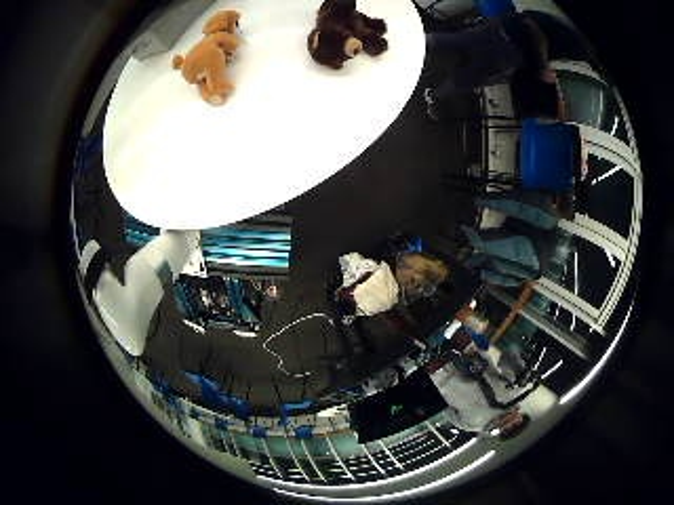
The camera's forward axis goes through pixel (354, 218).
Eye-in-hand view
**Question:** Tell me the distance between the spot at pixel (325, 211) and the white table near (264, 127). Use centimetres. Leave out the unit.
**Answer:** 87.0

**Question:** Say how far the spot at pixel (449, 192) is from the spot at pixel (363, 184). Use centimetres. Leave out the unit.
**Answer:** 102.3

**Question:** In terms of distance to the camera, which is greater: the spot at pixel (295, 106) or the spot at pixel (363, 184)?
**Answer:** spot at pixel (363, 184)

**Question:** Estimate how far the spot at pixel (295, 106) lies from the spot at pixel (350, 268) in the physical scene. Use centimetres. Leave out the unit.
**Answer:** 99.2

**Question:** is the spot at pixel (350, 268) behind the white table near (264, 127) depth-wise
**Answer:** yes

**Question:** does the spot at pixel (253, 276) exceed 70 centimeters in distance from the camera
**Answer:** no

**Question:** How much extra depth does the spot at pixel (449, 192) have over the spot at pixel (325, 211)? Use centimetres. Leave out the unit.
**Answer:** 44.2

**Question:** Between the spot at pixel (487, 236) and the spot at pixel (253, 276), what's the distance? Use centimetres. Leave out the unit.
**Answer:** 126.4

